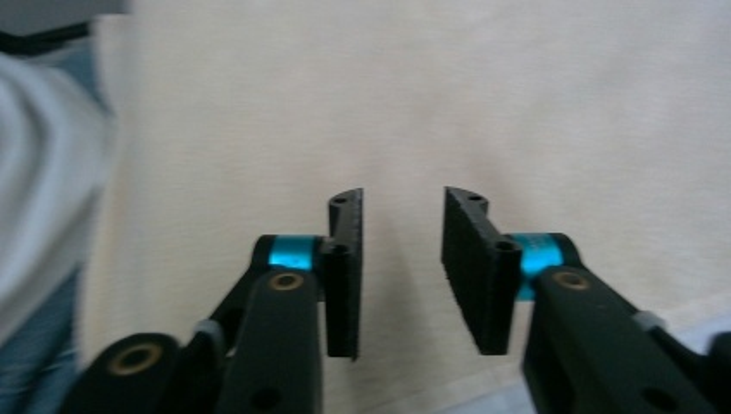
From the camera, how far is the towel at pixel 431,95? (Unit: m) About 0.174 m
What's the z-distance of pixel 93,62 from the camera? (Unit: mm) About 309 mm
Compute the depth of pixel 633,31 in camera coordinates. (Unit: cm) About 18.0 cm
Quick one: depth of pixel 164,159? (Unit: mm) About 173 mm
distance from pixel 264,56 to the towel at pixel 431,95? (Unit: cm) About 9.4 cm
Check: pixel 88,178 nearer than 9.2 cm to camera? No
